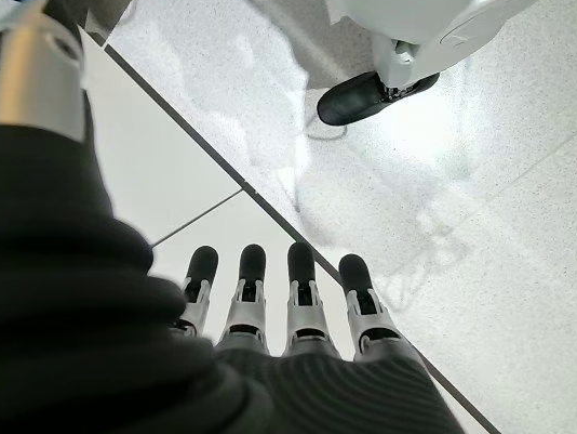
The distance from the camera to the floor @ (504,229) is 22 inches.
The surface at (312,129) appears at a camera distance of 22 inches.
Along the camera's viewing axis, the surface at (138,140) is 15 inches out.
The range from the camera to the surface at (426,299) is 24 inches.
